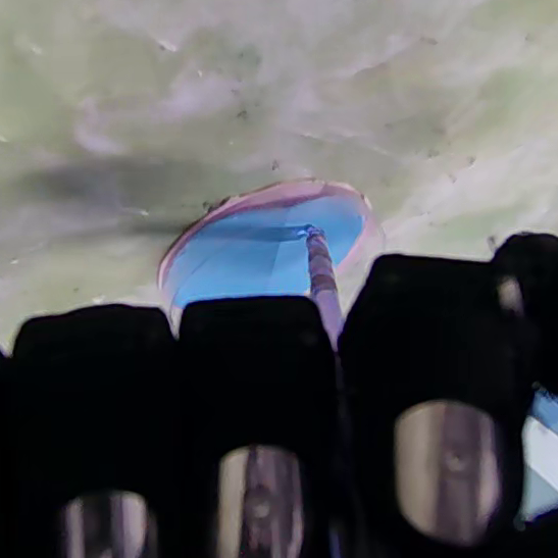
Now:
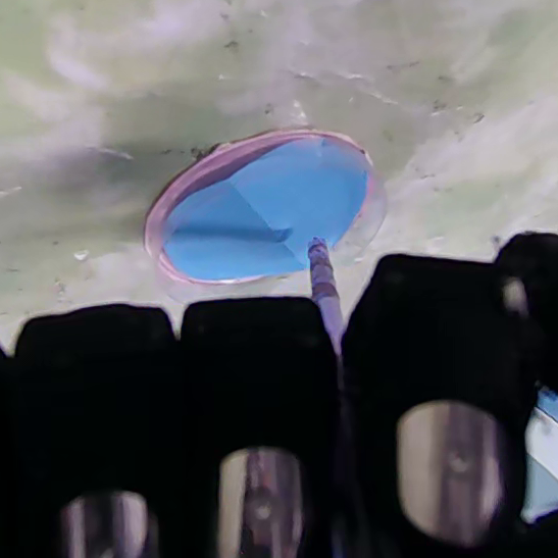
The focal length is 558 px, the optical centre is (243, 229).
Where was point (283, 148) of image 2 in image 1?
[287, 197]
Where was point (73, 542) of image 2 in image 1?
on the gripper
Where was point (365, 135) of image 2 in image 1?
[364, 182]
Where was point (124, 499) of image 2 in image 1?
on the gripper
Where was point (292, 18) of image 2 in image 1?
[296, 89]
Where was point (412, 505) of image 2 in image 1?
on the gripper
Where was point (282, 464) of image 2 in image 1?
on the gripper
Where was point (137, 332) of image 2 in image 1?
on the gripper
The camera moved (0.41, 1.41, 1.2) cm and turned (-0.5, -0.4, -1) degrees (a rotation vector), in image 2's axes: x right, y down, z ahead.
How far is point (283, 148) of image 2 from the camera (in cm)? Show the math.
Same point in image 1: (287, 197)
Lens distortion: small
Without the rotation = (287, 197) rotated by (0.5, 0.4, 1) degrees = (292, 193)
Parallax in y = 193 - 148 = 45 px
Pixels from centre = 193 - 229 = -36 px
Depth = (focal length * move down - pixels from centre * move ahead) / parallax = (558 * 1.41 - (-36) * 1.2) / 45 = (786.78 - (-43.2)) / 45 = 829.98 / 45 = 18.4 cm
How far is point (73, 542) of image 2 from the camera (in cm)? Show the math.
Same point in image 1: it moves with the camera, so can't triangulate
Depth by eye: about 7.0 cm
